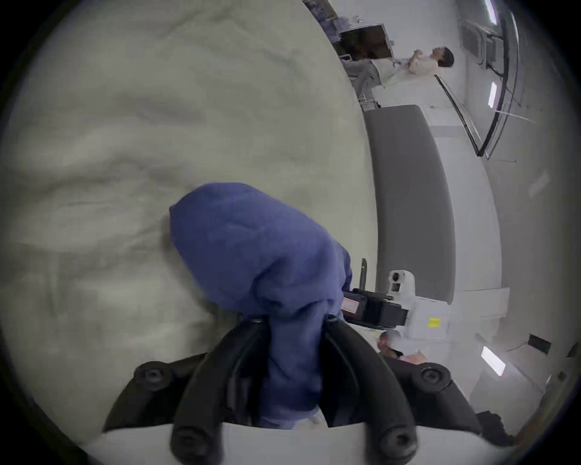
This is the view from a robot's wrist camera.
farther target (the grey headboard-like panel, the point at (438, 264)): grey headboard-like panel
